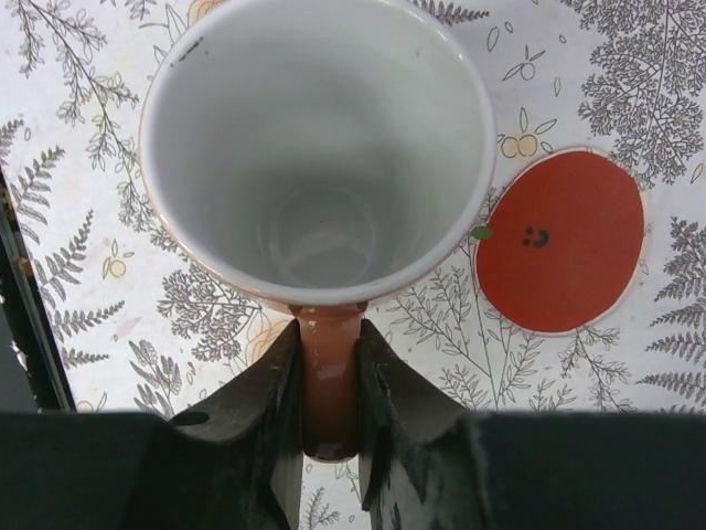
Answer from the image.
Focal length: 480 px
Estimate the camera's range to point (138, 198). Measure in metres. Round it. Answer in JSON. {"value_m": 0.21}
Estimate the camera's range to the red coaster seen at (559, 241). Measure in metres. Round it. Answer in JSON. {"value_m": 0.23}
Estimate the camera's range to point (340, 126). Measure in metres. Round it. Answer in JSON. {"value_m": 0.14}
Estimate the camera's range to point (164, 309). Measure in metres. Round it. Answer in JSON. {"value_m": 0.22}
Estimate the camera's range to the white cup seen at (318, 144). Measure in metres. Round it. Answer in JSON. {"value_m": 0.15}
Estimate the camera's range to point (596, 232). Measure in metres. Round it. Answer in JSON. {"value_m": 0.23}
